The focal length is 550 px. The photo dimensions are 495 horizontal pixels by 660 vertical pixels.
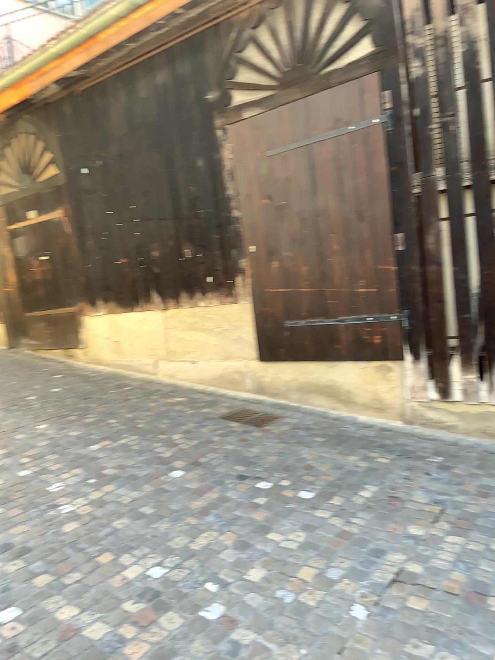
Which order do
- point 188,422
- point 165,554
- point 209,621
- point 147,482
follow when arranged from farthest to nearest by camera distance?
point 188,422 > point 147,482 > point 165,554 > point 209,621

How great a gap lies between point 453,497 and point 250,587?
148 centimetres

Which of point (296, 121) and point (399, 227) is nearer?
point (399, 227)

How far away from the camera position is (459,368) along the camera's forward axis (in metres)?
4.32

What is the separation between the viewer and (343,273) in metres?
4.79

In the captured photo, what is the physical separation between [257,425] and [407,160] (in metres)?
2.50

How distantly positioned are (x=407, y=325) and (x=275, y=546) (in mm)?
2312

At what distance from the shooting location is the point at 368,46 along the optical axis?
438 centimetres

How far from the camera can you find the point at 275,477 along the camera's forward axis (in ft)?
12.2

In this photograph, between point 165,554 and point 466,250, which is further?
point 466,250

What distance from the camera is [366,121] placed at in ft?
14.6

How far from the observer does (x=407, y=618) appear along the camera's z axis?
2311 millimetres

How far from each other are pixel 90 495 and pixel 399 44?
13.0ft

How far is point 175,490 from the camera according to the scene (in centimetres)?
355

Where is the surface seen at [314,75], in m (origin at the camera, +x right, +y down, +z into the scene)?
(0.56, -2.17, 4.70)

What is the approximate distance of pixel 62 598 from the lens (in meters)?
2.48

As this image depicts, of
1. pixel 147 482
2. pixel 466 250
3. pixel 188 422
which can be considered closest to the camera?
pixel 147 482

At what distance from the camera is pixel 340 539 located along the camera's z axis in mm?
2941

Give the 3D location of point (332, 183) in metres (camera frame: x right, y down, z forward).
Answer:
(0.72, -1.25, 4.73)

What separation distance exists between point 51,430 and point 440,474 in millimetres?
3139

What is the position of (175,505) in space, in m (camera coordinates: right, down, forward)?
(-0.45, 1.08, 3.35)

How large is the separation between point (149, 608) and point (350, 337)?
300cm

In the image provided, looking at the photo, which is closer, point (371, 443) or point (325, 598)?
point (325, 598)
